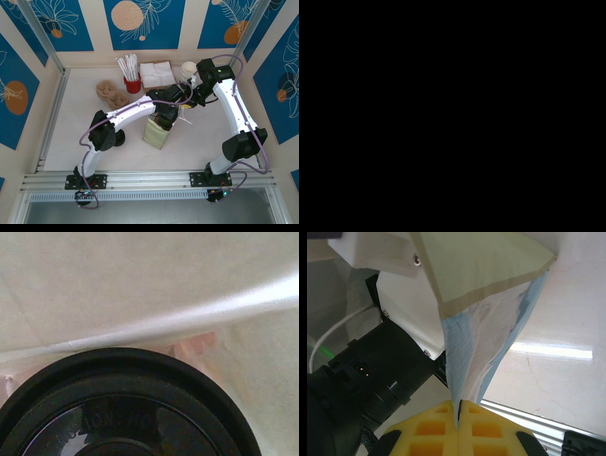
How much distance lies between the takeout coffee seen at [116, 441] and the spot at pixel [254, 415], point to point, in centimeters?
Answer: 15.1 cm
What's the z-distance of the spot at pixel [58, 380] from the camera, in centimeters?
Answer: 9.2 cm
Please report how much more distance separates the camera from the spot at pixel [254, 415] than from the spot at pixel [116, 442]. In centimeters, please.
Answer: 13.0 cm
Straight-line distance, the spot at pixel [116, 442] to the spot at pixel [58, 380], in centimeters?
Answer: 2.7 cm
